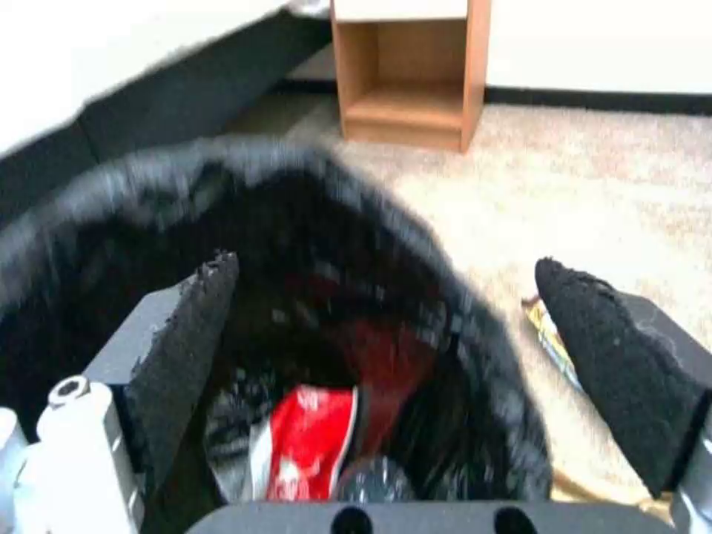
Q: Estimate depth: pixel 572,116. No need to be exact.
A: ~112 cm.
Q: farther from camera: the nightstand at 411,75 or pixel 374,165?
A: The nightstand at 411,75.
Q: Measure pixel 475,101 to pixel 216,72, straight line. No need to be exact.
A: ~73 cm.
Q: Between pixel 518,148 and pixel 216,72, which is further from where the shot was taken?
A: Pixel 518,148.
